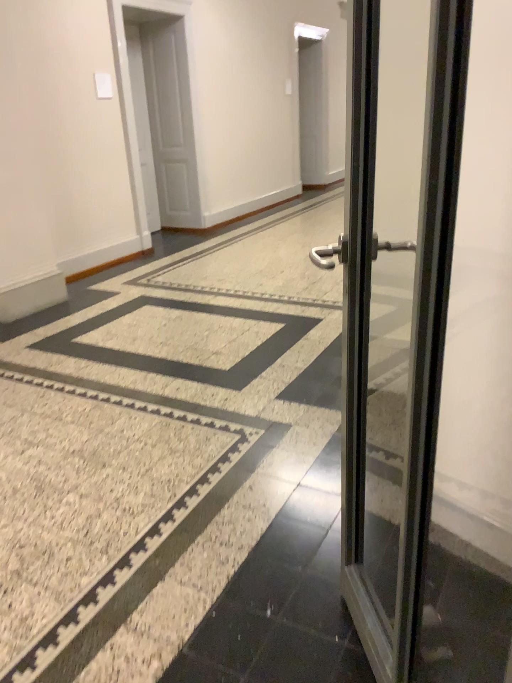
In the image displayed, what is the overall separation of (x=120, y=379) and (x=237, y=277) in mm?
2046

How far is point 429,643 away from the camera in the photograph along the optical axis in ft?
3.83

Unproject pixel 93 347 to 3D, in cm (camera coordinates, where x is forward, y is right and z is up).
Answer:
(365, -104, -8)

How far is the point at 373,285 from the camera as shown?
2877mm

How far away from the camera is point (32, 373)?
330cm

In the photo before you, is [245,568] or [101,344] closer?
[245,568]

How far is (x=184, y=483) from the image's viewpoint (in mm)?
2256

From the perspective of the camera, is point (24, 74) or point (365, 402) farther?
point (24, 74)

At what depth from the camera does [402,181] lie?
2.61 meters

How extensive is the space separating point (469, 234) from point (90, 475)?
1.71 m

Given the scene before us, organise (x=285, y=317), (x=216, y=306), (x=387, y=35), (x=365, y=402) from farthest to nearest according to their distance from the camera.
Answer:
(x=216, y=306) → (x=285, y=317) → (x=387, y=35) → (x=365, y=402)

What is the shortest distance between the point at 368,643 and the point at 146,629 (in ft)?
2.03

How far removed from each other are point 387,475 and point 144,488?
3.30 ft

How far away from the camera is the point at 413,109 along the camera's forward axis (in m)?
2.46

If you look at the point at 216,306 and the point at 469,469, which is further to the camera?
the point at 216,306

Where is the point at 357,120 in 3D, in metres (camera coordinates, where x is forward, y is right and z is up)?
(1.12, 0.20, 0.42)

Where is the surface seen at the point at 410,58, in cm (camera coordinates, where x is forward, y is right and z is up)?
(236, 65, 114)

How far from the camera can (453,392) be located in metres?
1.79

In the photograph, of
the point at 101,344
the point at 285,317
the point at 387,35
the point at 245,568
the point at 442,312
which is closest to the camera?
the point at 442,312

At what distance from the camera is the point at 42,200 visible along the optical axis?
4.44 metres

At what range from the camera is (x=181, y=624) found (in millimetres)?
1622

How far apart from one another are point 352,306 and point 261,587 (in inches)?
37.0

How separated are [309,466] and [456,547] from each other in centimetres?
65
